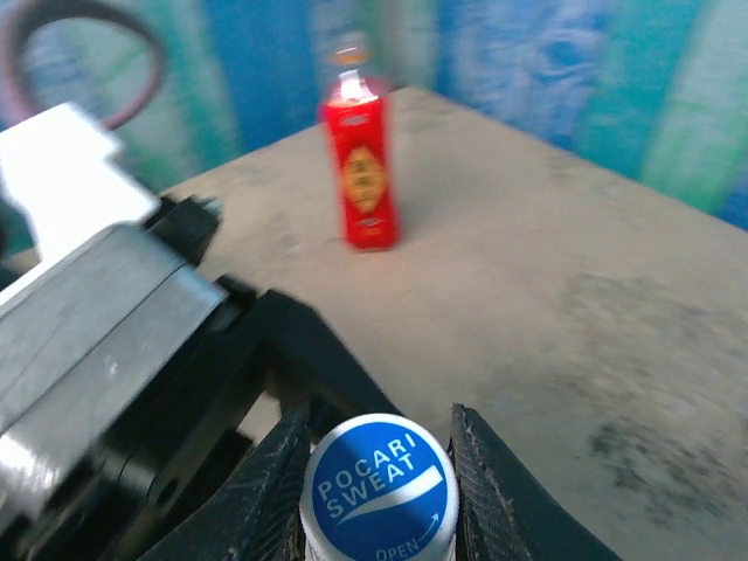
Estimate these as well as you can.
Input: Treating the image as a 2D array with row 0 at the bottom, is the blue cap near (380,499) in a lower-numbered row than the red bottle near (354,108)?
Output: Yes
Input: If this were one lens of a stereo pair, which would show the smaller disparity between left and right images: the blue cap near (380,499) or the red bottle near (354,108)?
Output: The red bottle
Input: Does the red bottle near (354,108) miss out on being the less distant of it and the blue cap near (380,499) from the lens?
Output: Yes
